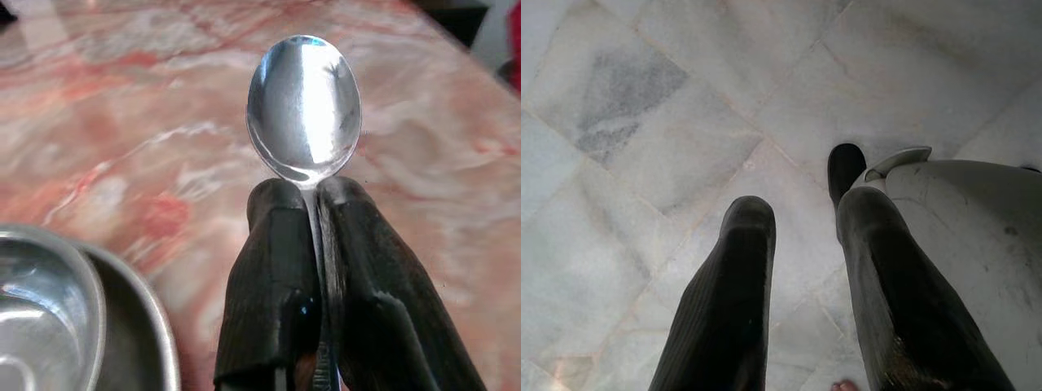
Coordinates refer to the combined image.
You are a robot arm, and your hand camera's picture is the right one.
the pale tiled floor near (x=644, y=121) camera distance (millimeters): 625
depth order the surface at (x=980, y=44) vs the surface at (x=596, y=290) - farther: surface at (x=596, y=290)
line length the pale tiled floor near (x=644, y=121) to the surface at (x=843, y=121) (millimeters): 373
measured distance the surface at (x=839, y=356) to the surface at (x=629, y=252) (millimeters): 469
